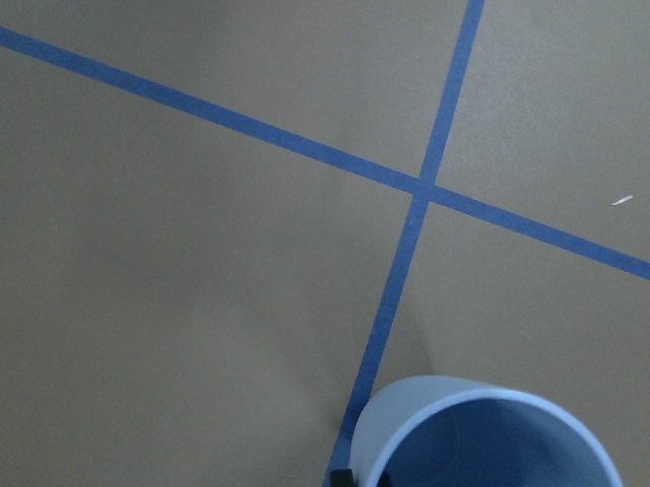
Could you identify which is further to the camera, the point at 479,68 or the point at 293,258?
the point at 479,68

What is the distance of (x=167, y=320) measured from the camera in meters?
0.244

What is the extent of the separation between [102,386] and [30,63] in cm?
17.5

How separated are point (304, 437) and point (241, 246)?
10.6cm

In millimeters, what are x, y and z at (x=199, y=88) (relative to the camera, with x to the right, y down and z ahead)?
(-70, -87, 261)

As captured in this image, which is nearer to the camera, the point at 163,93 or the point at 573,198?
the point at 163,93

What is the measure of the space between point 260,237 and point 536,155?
17.1 centimetres

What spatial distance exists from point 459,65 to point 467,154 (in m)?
0.055

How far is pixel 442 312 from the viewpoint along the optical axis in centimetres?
26.3

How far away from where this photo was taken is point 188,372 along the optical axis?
0.795ft

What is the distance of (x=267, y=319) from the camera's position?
0.822 ft

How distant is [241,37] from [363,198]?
0.376 feet

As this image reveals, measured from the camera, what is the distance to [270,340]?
0.249 metres

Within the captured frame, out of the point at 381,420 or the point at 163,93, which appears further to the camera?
the point at 163,93

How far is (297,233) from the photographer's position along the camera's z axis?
0.258 metres

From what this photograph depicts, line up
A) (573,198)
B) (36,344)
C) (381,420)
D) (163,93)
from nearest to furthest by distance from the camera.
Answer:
(381,420) < (36,344) < (163,93) < (573,198)

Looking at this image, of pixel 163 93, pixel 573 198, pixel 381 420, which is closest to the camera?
pixel 381 420

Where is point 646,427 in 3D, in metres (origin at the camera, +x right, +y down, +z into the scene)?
(0.185, 0.105, 0.270)

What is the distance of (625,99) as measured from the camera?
11.57 inches

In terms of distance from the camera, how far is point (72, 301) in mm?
239

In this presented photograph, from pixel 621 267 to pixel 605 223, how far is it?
0.027 metres

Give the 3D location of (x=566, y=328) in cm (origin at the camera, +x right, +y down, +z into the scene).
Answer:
(13.8, 4.7, 27.1)

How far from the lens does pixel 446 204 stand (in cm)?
27.1
